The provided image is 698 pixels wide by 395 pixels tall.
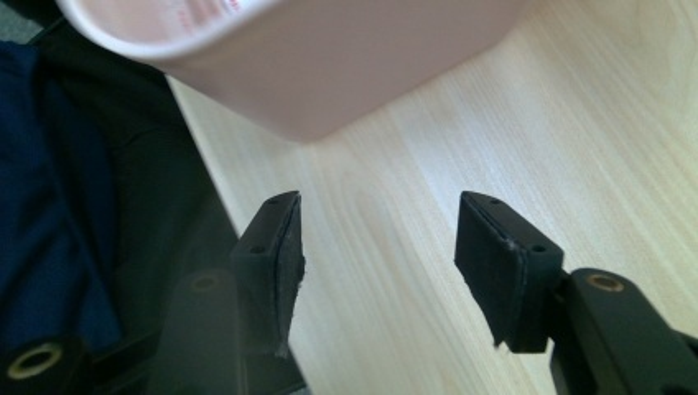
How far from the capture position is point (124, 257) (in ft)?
0.889

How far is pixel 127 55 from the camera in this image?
78 millimetres

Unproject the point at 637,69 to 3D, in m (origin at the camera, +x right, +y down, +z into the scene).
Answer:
(0.146, -0.064, 0.180)

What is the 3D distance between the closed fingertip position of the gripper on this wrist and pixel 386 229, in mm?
86

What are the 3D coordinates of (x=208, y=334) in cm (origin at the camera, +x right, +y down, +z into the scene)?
(-2.2, 2.2, 5.6)

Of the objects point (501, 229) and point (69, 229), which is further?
point (69, 229)

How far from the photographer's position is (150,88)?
11.64 inches

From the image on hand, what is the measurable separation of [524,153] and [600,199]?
43mm

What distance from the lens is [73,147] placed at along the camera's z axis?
27.6cm

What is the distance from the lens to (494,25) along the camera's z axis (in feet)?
0.541

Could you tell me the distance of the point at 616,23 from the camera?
18.2 centimetres

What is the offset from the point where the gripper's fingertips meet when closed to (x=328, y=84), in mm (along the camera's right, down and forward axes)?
(-16, -49, 21)

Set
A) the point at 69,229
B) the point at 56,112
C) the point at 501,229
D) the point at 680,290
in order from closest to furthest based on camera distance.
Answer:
the point at 501,229
the point at 680,290
the point at 69,229
the point at 56,112

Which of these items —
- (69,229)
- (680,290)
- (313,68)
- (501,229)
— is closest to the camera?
(501,229)

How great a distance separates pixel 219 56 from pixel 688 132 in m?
0.218

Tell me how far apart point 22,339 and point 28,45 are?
9.77 inches

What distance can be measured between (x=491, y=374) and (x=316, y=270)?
4.20 inches

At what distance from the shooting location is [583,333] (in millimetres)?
59

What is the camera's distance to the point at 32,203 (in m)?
0.248

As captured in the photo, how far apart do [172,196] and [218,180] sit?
0.083 metres

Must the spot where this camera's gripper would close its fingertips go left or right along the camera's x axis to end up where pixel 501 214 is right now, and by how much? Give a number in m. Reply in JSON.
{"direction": "right", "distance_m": 0.028}

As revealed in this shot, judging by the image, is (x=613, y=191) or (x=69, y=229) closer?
(x=613, y=191)

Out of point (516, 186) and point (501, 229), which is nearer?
point (501, 229)

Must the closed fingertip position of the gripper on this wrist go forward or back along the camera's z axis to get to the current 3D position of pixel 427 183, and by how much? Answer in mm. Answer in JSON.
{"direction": "forward", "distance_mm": 82}

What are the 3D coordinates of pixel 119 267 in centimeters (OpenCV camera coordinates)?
(-17.4, 5.3, 27.0)

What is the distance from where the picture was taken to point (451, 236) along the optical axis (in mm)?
191

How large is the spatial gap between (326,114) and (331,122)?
0.016m
